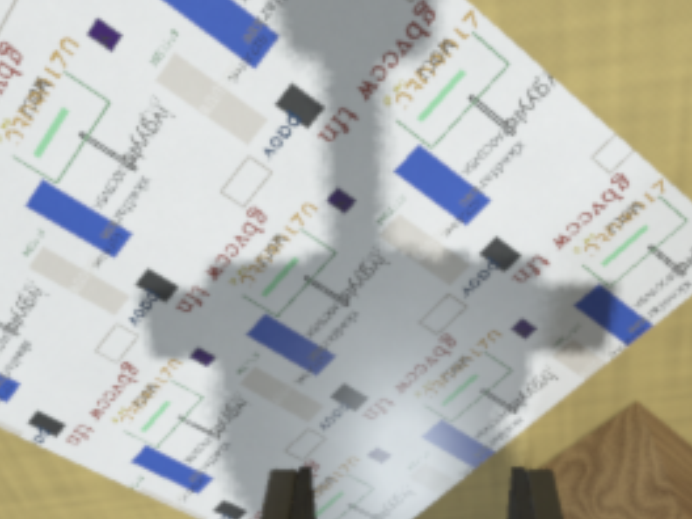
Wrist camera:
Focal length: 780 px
Prompt: So how far away from us is pixel x=321, y=163 in this picture (centimetres)?
Response: 22.0 centimetres.

Prompt: Is pixel x=129, y=53 located more distant from the camera compared to pixel x=572, y=402? Write 1 for yes and 0 for no.
Response: 0

Prompt: What's the distance between pixel x=365, y=467 and pixel x=635, y=200 (centimetres)?
Response: It comes to 13.8 centimetres.

Prompt: When you look at this photo, can you tell me which of the two, pixel x=365, y=467 or pixel x=635, y=200, is positioned farther away from the camera that took it?
Response: Pixel x=365, y=467 is further away.

